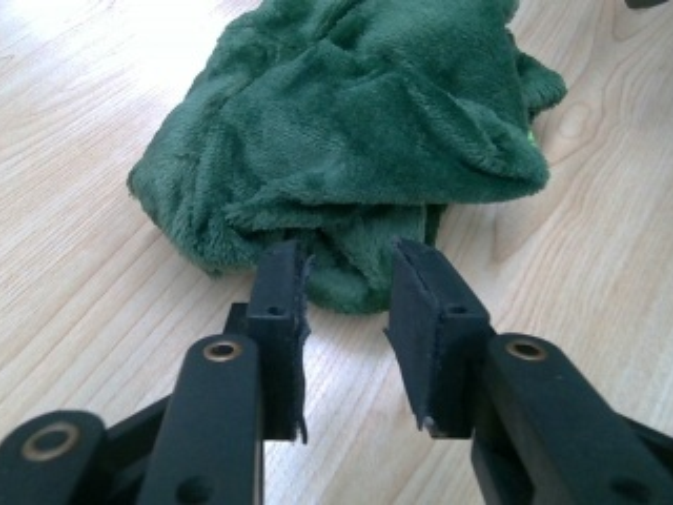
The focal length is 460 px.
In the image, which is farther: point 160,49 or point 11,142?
point 160,49

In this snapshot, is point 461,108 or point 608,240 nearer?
point 461,108

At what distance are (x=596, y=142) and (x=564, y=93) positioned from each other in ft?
0.121

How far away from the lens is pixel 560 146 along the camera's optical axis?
0.694 ft

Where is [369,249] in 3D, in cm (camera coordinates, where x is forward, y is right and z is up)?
(15.5, 1.1, 0.1)

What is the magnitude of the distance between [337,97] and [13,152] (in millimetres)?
172

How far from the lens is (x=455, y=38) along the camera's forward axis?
165mm

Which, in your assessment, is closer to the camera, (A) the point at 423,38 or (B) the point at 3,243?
(A) the point at 423,38

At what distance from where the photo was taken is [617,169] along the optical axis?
0.205 m

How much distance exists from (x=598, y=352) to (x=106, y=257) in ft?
0.629

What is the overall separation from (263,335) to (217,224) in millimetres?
72

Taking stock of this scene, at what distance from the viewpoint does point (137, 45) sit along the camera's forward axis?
0.251 m

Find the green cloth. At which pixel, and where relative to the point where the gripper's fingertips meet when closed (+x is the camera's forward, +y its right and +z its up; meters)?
[350,135], offset (0.028, 0.003, 0.044)

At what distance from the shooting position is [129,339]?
168 millimetres

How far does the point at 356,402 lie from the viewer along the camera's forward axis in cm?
15.7

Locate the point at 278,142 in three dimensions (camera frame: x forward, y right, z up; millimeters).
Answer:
(145, -19, 35)

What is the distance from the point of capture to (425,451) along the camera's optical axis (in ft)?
0.493

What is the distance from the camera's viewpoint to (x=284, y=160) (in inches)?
5.67
